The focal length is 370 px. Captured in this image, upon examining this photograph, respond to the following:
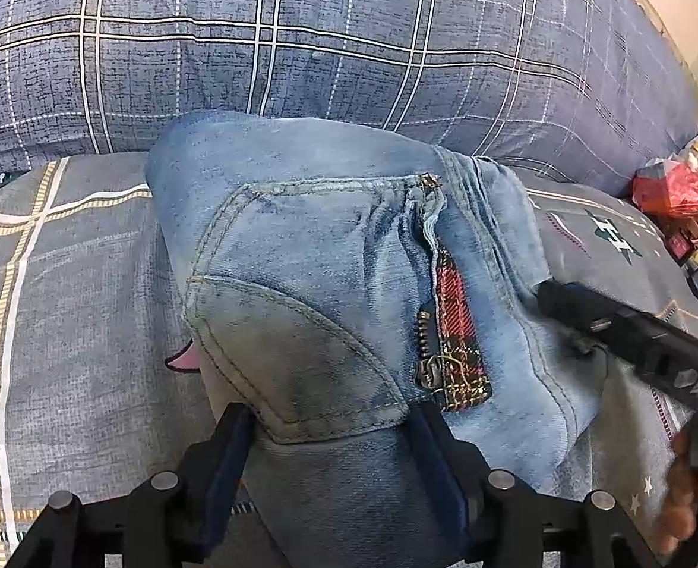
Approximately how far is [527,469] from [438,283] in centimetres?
7.7

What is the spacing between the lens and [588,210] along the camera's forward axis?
0.43m

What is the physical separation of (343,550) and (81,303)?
0.17 meters

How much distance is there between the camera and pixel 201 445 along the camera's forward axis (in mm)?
81

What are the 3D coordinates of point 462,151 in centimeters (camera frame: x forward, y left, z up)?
(42.4, -14.3, 16.7)

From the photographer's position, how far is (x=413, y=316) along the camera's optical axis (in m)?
0.12

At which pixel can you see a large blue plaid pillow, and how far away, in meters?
[269,28], 0.245 meters

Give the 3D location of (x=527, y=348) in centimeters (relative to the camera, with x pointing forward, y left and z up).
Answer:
(13.5, -7.3, -2.5)

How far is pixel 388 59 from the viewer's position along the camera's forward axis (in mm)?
303

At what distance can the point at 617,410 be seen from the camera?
0.19 meters

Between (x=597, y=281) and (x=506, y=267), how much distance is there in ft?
0.68

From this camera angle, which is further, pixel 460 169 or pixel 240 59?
pixel 240 59

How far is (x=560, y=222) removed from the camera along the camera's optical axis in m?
0.35

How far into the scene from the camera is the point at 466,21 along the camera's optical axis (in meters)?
0.30

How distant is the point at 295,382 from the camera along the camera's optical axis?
0.338 feet

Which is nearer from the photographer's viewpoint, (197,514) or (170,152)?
(197,514)

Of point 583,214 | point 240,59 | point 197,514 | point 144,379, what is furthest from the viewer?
point 583,214

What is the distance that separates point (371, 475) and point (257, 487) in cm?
3.6
